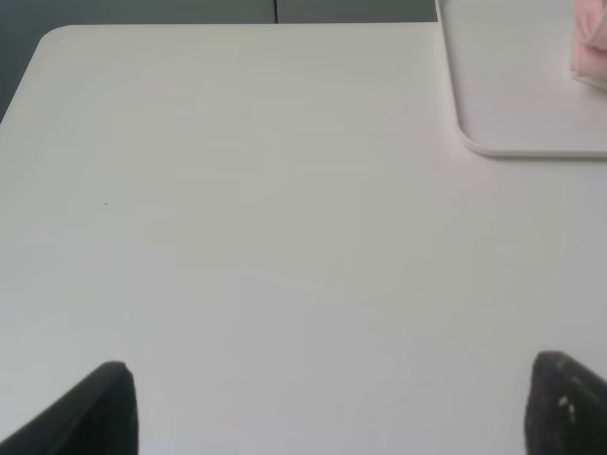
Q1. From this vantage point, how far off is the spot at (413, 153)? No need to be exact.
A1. 556 mm.

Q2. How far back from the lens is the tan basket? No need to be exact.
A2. I can't spot any tan basket.

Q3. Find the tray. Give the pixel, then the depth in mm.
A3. (504, 99), 596 mm

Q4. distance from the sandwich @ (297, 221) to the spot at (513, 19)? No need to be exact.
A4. I'd need a view that shows the sandwich, and this one doesn't.

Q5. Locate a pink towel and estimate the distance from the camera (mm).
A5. (596, 38), 566 mm

